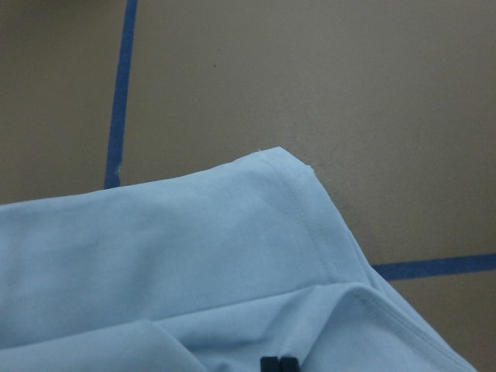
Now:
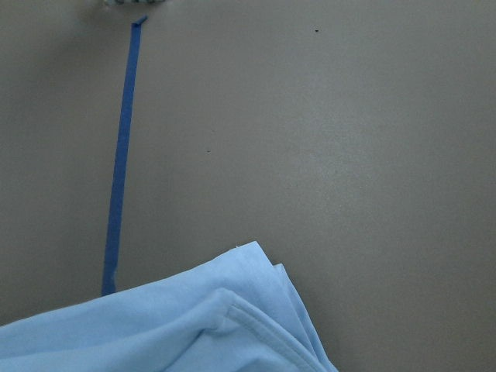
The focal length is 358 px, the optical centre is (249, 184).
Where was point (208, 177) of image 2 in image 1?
[215, 88]
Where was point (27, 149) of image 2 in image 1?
[20, 64]
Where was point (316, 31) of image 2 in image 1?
out of view
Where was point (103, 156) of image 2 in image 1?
[103, 71]
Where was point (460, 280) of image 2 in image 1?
[483, 171]
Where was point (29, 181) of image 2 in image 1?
[22, 91]
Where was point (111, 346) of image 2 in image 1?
[116, 235]
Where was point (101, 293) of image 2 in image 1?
[103, 188]
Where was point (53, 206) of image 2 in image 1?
[48, 112]
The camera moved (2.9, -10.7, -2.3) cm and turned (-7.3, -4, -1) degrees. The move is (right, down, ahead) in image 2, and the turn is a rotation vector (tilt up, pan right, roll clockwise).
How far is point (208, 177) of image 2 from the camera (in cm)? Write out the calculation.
Same point in image 1: (215, 88)
Lens distortion: small
Without the rotation = (215, 88) rotated by (7.3, 4, 1) degrees = (241, 37)
Shift in y = 37 - 177 = -140 px
Pixels from centre = 37 - 184 = -147 px
Depth = (focal length × move down - pixels from centre × move ahead) / shift = (358 × (-10.7) - (-147) × (-2.3)) / (-140) = (-3830.6 - 338.1) / (-140) = -4168.7 / (-140) = 29.8 cm
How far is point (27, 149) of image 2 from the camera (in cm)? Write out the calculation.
Same point in image 1: (20, 64)
Lens distortion: small
Without the rotation = (20, 64) rotated by (7.3, 4, 1) degrees = (46, 13)
Shift in y = 13 - 149 = -136 px
Pixels from centre = 13 - 184 = -171 px
Depth = (focal length × move down - pixels from centre × move ahead) / shift = (358 × (-10.7) - (-171) × (-2.3)) / (-136) = (-3830.6 - 393.3) / (-136) = -4223.9 / (-136) = 31.1 cm
